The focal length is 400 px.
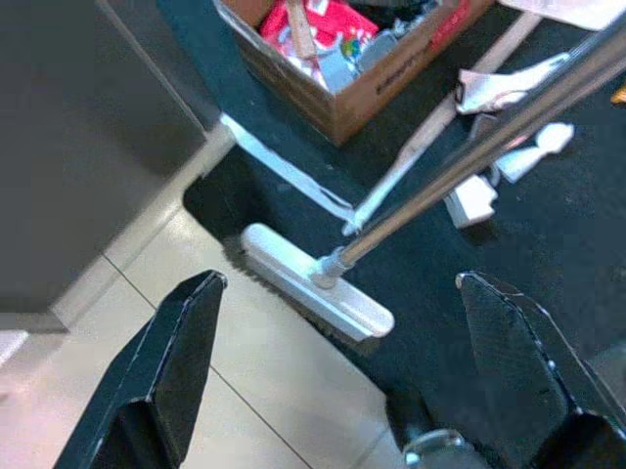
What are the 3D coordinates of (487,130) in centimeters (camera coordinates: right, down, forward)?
(8.6, -5.1, 19.5)

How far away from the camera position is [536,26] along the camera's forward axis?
0.787 metres

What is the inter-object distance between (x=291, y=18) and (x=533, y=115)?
665 mm

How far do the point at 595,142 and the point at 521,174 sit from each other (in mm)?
152

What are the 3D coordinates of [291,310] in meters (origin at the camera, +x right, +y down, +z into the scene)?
(-0.039, 0.138, 0.711)

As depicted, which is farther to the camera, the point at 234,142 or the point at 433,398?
the point at 234,142

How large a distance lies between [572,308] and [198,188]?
0.714 meters

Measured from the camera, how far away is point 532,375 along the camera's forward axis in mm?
74

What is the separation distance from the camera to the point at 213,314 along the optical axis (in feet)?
0.346

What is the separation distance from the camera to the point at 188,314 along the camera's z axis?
83 millimetres

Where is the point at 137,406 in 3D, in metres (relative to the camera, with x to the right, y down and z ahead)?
(-0.029, 0.029, 0.065)

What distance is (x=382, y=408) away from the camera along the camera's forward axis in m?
0.665

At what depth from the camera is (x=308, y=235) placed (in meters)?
0.732

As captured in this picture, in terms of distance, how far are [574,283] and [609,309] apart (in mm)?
68

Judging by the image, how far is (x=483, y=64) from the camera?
777 millimetres

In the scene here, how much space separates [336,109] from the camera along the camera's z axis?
632 mm

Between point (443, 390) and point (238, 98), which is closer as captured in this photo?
point (443, 390)

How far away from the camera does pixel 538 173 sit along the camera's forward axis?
0.719 meters

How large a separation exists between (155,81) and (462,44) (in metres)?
0.593

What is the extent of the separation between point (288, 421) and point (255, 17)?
74.7 cm
